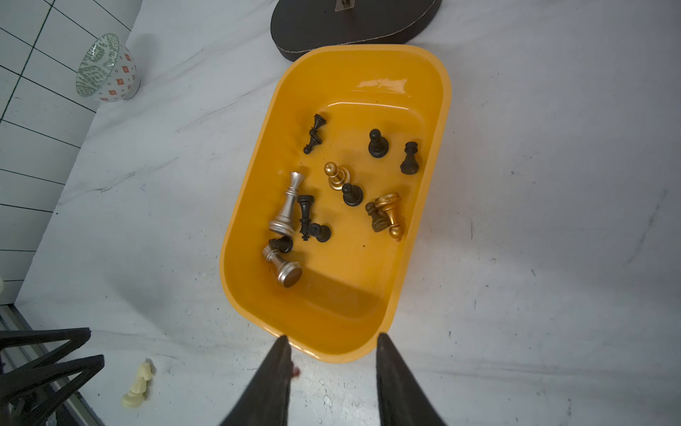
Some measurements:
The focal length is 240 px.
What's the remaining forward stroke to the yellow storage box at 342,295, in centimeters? About 11.7 cm
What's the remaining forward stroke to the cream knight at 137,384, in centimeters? About 11.1 cm
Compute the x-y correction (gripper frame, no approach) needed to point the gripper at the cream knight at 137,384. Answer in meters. Left: 0.241 m; down: 0.223 m
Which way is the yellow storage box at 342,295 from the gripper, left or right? Right
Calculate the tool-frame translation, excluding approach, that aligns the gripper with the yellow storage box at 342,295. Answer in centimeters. Right: 1.0 cm; down: 8.8 cm
